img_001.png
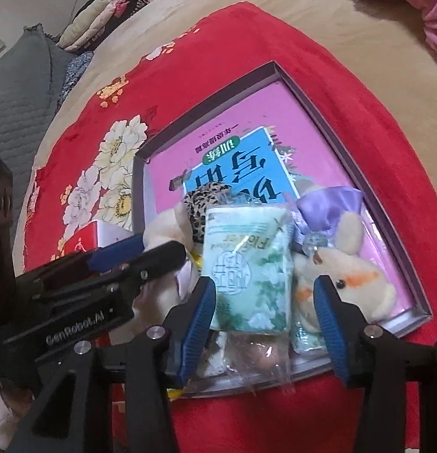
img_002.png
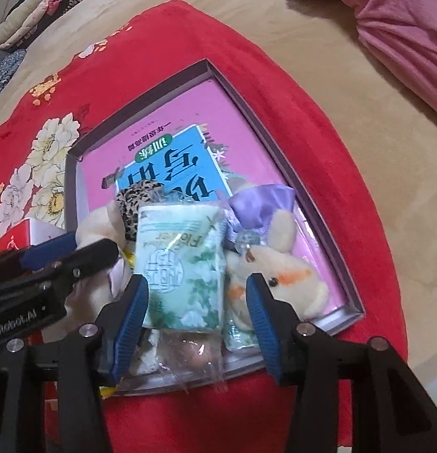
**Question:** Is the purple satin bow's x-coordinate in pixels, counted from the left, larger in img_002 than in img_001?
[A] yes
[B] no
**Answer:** B

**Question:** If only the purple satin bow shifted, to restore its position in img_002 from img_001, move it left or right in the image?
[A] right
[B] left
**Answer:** B

